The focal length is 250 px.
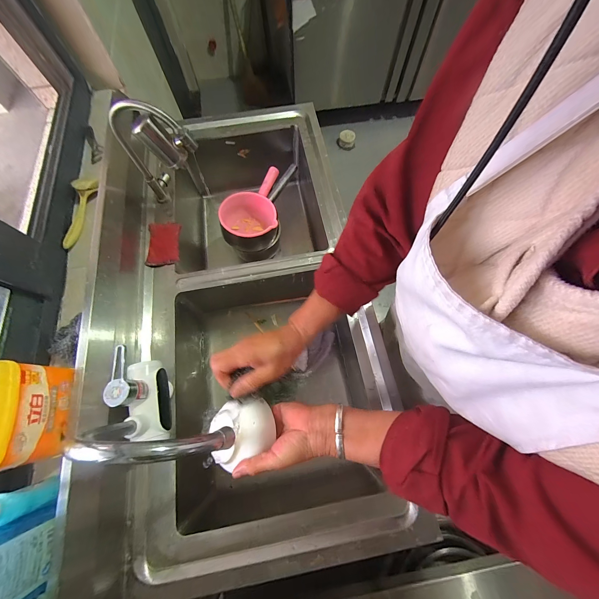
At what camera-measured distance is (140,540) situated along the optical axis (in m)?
0.456

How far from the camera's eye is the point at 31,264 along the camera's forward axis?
21.17 inches

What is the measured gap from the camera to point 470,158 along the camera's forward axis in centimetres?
18.9

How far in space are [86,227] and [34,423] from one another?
1.644ft

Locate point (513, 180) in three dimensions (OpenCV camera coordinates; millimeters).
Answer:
(148, -82, 175)

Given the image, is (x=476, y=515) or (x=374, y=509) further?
(x=374, y=509)

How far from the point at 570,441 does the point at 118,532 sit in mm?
656

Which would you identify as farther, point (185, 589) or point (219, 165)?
point (219, 165)

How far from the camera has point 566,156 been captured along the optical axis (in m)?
0.152

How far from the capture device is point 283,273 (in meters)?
0.642

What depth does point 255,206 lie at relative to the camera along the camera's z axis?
84.3cm

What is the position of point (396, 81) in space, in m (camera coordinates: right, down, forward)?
(0.616, -1.387, 1.613)

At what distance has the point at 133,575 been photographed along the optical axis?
0.441 m

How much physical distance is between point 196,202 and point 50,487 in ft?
3.135

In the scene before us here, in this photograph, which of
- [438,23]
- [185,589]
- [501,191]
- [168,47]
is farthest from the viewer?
[168,47]

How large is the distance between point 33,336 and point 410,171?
738mm

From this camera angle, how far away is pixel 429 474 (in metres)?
0.271

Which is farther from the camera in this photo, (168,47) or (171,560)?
(168,47)

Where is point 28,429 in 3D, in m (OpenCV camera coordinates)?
(-0.399, 0.192, 0.374)

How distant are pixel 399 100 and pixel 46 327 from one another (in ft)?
7.286

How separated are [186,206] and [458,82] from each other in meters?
1.051

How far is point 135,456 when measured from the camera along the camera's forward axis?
264mm

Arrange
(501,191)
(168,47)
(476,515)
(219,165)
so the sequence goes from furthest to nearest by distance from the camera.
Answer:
(168,47) → (219,165) → (476,515) → (501,191)
